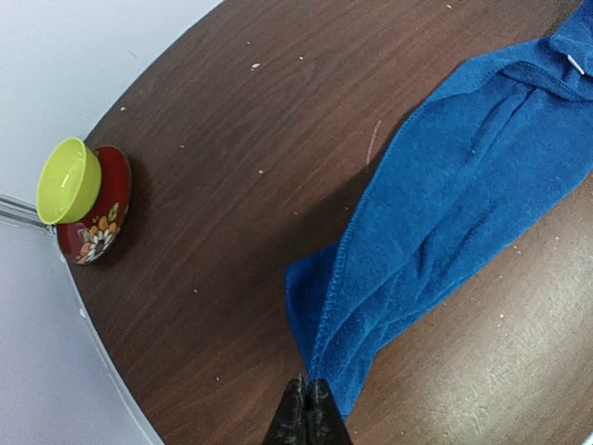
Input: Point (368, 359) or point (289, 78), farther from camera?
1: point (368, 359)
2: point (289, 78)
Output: 2: point (289, 78)
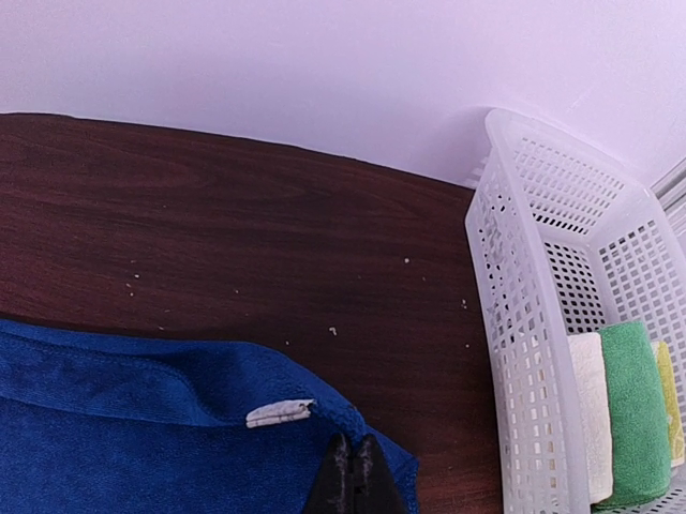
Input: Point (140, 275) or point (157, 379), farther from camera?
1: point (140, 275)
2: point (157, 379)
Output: 1: point (140, 275)
